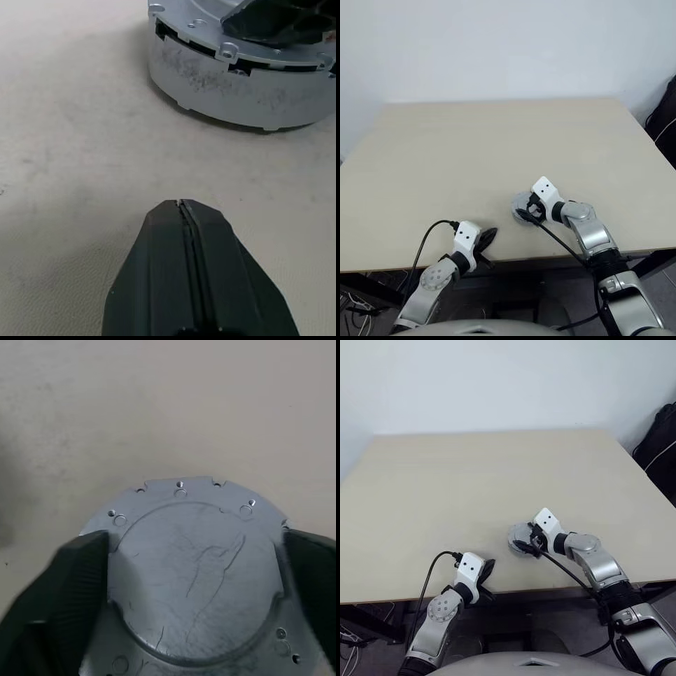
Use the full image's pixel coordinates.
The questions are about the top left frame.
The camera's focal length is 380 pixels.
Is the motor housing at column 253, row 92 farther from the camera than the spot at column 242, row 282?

Yes

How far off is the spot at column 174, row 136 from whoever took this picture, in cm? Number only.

15

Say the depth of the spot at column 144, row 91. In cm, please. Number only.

17

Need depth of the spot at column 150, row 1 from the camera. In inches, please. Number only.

6

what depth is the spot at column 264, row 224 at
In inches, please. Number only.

5

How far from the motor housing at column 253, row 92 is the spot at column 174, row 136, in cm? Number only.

3

